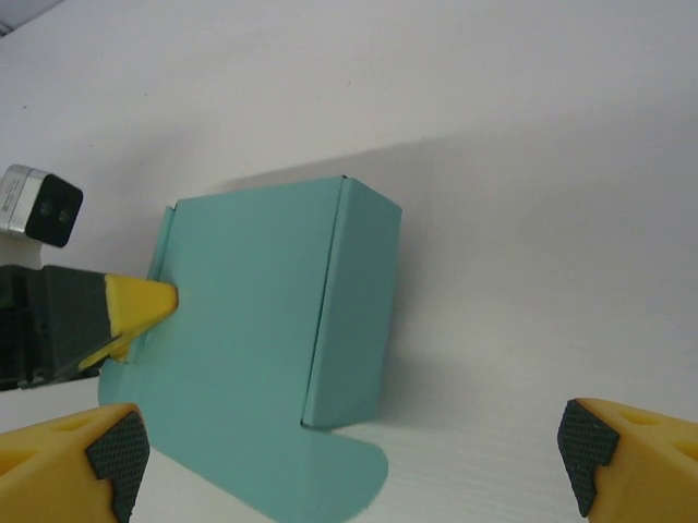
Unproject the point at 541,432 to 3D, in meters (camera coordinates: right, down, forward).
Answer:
(0.080, 0.072, 0.178)

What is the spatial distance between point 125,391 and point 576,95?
27.3cm

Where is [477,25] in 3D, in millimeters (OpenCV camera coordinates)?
(72, -134, 241)

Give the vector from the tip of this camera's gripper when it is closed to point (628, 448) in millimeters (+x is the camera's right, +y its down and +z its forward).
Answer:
(47, -3, -21)

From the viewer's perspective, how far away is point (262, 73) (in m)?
0.321

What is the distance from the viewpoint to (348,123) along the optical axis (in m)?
0.269

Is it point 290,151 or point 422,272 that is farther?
point 290,151

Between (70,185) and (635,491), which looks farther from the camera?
(70,185)

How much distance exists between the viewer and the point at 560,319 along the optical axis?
0.185m

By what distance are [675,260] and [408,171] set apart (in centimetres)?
13.1

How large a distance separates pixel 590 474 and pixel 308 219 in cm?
12.6

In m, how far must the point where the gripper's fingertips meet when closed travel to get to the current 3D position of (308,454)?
0.069

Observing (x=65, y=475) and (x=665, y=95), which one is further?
(x=665, y=95)

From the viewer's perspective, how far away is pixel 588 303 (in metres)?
0.182

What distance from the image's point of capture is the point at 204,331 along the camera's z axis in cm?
19.8

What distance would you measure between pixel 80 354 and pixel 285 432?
11.0 cm

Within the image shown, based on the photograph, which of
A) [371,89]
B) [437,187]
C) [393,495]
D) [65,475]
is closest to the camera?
[65,475]

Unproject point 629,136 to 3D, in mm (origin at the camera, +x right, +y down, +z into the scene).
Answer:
(125, -56, 189)

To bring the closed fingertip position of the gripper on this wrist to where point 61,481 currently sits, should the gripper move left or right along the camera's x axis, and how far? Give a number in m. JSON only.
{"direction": "left", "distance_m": 0.048}

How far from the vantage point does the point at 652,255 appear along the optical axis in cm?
17.5

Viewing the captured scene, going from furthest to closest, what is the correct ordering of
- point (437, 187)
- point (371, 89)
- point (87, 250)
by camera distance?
point (87, 250)
point (371, 89)
point (437, 187)

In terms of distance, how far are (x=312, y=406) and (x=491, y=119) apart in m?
0.170

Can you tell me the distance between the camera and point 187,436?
0.623ft

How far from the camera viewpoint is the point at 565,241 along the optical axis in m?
0.192

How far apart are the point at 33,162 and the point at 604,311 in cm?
56.9

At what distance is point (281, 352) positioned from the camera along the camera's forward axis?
0.167 metres

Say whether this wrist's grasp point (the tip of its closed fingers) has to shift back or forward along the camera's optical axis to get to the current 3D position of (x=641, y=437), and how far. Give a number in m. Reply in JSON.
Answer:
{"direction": "back", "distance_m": 0.022}
